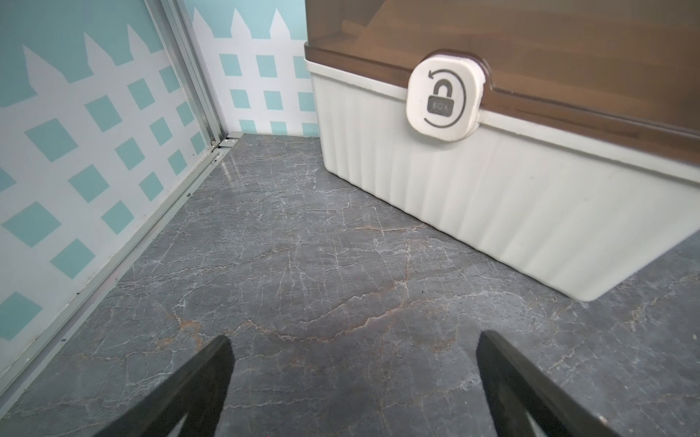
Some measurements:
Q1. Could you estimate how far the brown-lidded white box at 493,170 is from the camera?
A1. 7.1 in.

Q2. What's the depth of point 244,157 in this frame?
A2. Depth: 14.6 in.

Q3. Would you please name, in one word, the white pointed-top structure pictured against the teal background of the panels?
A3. Fence

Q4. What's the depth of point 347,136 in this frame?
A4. Estimated at 10.2 in.

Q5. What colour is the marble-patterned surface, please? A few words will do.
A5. Dark grey with pale and rusty veins

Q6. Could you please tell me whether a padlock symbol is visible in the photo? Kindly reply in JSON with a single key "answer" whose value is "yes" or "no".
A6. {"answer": "yes"}

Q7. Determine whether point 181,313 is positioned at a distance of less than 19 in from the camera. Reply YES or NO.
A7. YES

